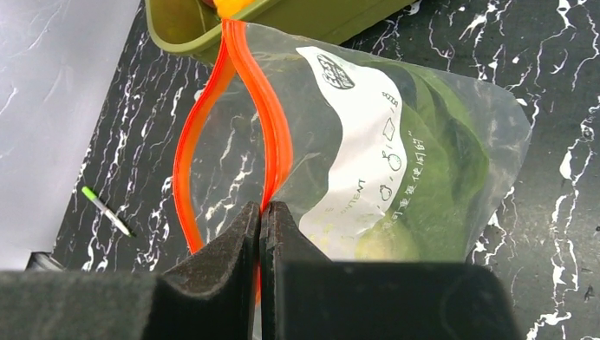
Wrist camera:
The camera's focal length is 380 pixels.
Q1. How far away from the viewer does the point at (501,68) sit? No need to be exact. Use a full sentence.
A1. The estimated depth of the point at (501,68) from the camera is 41 centimetres.

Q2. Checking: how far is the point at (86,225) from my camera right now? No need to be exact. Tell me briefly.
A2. The point at (86,225) sits 67 centimetres from the camera.

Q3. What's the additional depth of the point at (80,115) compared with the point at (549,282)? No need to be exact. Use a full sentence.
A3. Depth-wise, the point at (80,115) exceeds the point at (549,282) by 38 centimetres.

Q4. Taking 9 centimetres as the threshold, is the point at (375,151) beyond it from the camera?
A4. yep

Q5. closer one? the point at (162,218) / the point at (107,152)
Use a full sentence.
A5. Between the point at (162,218) and the point at (107,152), the one more in the foreground is the point at (162,218).

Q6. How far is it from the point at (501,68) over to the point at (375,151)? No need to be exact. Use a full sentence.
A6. The actual distance between the point at (501,68) and the point at (375,151) is close to 31 centimetres.

